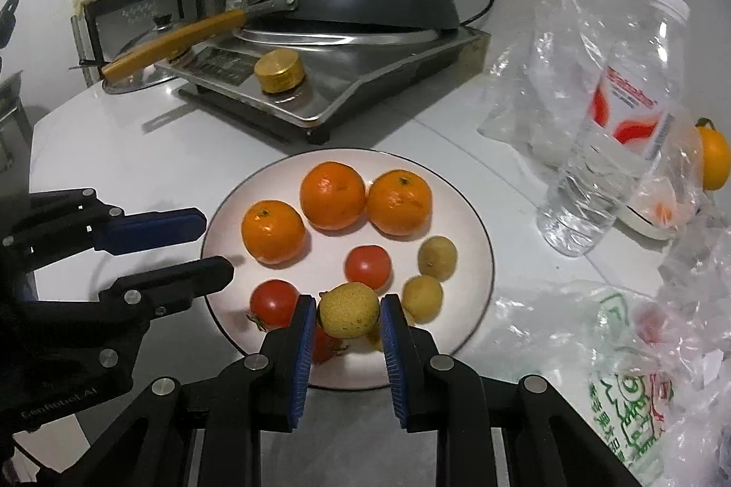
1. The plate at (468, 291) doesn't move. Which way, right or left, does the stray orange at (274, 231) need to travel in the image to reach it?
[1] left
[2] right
2
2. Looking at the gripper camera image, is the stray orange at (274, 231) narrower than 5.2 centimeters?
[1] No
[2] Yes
2
